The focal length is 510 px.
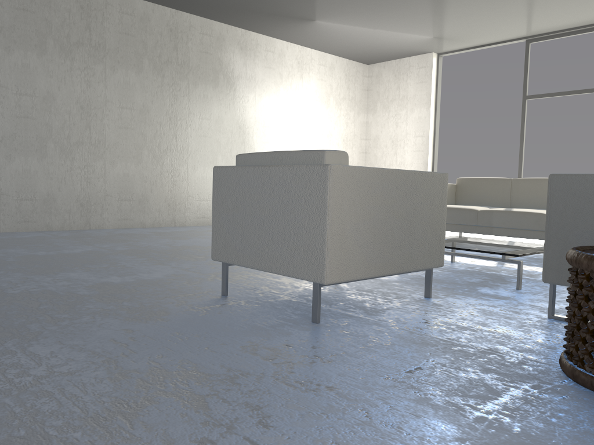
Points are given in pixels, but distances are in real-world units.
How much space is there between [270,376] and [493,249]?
1949 mm

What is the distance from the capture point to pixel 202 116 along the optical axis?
6235 mm

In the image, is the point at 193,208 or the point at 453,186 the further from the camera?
the point at 193,208

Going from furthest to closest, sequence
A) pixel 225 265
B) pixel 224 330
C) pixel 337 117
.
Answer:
pixel 337 117
pixel 225 265
pixel 224 330

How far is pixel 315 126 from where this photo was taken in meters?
7.55

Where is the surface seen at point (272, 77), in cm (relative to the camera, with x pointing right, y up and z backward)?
(-33, 196, -693)

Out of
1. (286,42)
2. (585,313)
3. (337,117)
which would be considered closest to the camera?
(585,313)

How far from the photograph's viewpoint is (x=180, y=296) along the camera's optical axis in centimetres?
232

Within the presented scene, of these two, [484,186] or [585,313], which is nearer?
[585,313]

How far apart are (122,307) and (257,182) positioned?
748 mm

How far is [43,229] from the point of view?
5086mm

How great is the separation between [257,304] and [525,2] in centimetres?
484

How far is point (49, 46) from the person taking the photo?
501cm

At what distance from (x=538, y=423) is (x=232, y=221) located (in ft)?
4.81

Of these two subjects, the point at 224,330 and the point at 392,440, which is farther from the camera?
the point at 224,330

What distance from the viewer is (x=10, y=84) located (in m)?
4.80

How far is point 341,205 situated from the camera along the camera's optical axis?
1887 millimetres

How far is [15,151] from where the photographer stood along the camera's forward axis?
487cm

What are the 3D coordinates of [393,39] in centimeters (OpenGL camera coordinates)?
(127, 242, -679)

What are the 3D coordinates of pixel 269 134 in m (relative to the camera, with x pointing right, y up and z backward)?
(-0.37, 1.20, -6.97)

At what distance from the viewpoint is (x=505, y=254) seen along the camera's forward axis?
2729mm

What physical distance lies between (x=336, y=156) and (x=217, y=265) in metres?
1.51

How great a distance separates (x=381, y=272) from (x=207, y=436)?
46.7 inches
